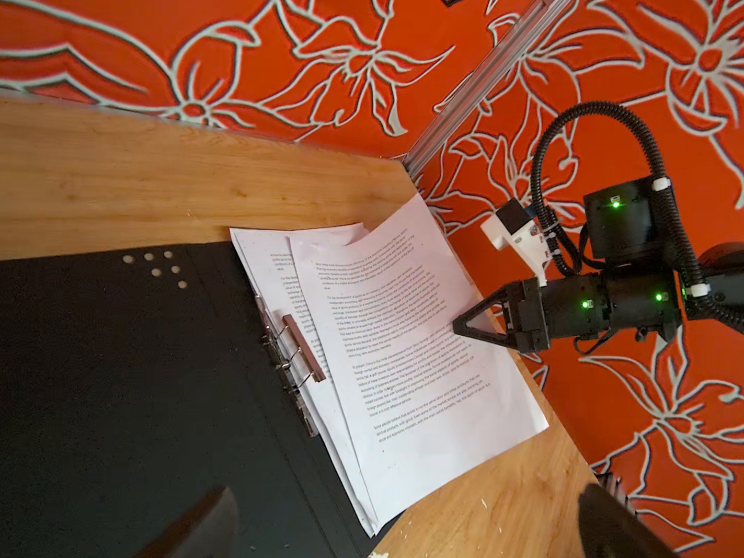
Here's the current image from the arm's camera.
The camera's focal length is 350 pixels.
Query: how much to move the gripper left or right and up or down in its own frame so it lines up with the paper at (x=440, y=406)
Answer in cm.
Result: right by 5; down by 22
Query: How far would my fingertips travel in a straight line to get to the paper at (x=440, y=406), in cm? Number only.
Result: 35
